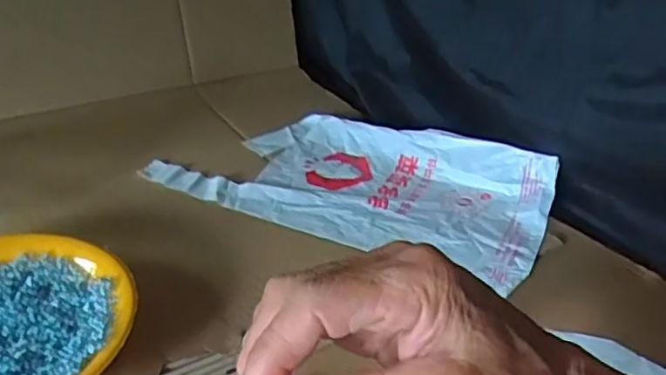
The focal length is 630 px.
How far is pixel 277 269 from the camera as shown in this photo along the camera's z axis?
0.609 m

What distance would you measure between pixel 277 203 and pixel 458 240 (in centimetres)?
20.6

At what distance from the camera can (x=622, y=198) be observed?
2.145 feet

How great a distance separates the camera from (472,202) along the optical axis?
0.728 meters

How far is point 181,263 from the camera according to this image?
62.6 centimetres

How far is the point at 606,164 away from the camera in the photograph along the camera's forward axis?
25.93 inches

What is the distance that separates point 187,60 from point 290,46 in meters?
0.189

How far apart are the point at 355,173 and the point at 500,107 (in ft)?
0.635

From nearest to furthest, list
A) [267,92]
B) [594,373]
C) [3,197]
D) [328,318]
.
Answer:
[328,318]
[594,373]
[3,197]
[267,92]

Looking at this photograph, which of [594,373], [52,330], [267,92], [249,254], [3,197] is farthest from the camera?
[267,92]

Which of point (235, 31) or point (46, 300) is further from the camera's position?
point (235, 31)

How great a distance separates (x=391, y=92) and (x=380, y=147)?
15.9 cm

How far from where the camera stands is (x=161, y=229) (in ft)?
2.221

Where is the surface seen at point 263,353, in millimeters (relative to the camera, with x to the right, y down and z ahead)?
(-22, 52, 196)

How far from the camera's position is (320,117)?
0.894 meters

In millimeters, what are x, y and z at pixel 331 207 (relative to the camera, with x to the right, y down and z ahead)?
(-1, 22, 712)

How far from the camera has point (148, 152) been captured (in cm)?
83.4

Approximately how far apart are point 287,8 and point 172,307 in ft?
2.158

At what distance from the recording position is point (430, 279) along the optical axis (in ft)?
0.655

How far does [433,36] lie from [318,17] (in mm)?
274

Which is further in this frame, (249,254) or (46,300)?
(249,254)

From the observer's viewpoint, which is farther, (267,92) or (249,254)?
(267,92)

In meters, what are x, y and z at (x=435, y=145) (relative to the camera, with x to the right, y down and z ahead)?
(0.128, -0.053, 0.783)
